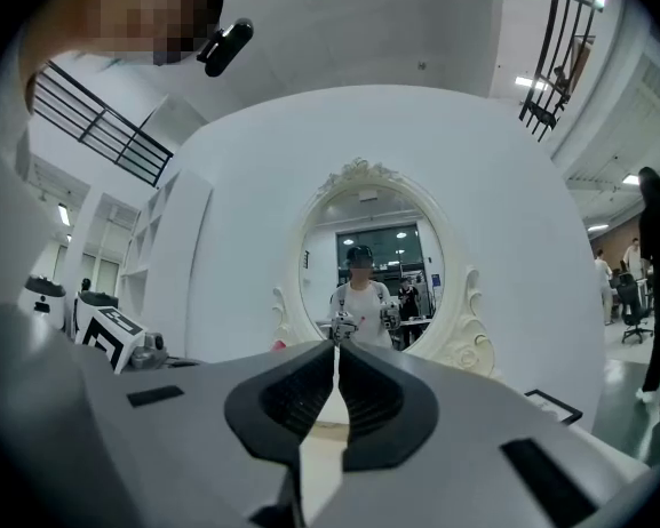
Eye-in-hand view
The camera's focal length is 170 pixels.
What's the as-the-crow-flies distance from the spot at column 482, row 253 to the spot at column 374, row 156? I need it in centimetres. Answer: Roughly 51.7 cm in a straight line.
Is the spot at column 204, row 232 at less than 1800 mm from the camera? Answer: Yes
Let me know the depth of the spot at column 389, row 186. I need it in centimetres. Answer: About 53.7 cm from the camera.
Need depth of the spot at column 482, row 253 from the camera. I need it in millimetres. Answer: It's roughly 390 mm from the lens.
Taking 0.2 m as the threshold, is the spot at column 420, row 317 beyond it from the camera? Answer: Yes
